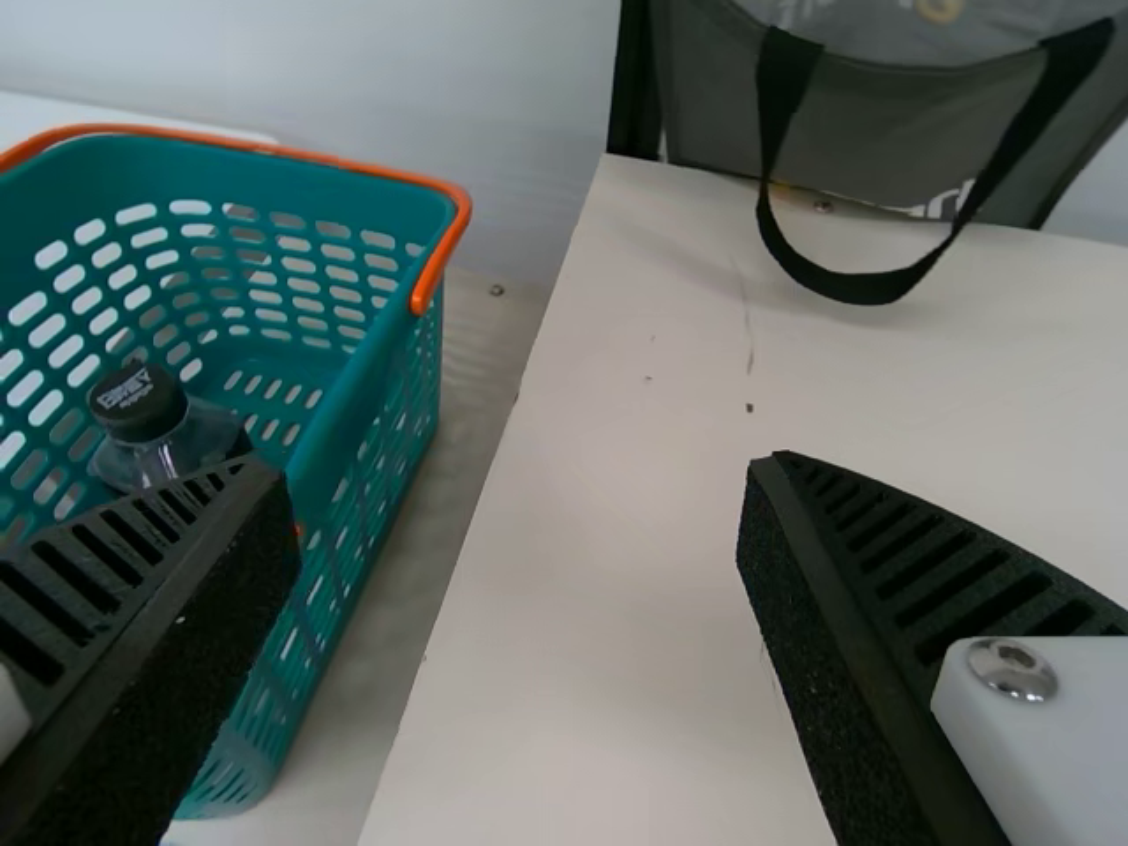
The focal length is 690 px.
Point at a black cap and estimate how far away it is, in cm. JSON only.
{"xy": [138, 400], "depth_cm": 33.5}
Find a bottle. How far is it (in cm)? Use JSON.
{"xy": [166, 432], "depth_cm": 34.5}
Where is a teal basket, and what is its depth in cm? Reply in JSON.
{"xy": [272, 274], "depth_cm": 50.8}
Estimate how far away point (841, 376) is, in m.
0.402
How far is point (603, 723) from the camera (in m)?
0.281
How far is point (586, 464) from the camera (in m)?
0.357
